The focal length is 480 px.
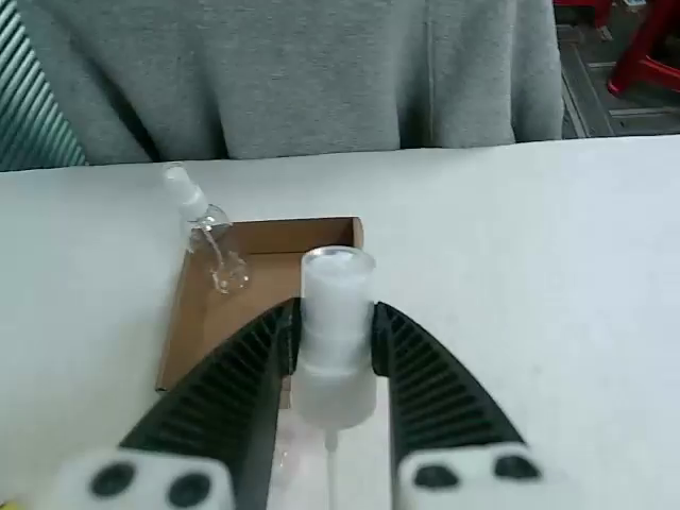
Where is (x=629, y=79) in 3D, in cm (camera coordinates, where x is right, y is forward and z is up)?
(89.7, 146.7, 51.3)

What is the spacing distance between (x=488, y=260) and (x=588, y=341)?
10.4 cm

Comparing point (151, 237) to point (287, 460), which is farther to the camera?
point (151, 237)

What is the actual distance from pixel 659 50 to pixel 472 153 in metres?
1.391

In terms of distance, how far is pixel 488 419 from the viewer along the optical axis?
0.090 meters

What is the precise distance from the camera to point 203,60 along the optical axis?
1.539ft

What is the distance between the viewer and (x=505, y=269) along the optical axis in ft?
1.430

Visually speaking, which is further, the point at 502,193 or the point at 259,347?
the point at 502,193

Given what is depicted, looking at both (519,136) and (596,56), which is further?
(596,56)

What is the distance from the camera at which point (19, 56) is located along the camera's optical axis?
35.95 inches

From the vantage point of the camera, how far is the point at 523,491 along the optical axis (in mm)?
72

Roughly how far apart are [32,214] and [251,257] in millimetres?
271

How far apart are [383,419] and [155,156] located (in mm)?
408

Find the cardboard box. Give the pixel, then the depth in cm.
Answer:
(278,235), 44.2 cm

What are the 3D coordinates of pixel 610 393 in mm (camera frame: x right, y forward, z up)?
(212, 372, -112)

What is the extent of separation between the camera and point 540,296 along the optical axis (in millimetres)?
418

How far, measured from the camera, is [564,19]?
176.2cm

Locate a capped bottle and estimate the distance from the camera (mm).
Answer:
(208, 235), 400 mm

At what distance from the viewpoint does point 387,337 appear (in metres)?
0.122
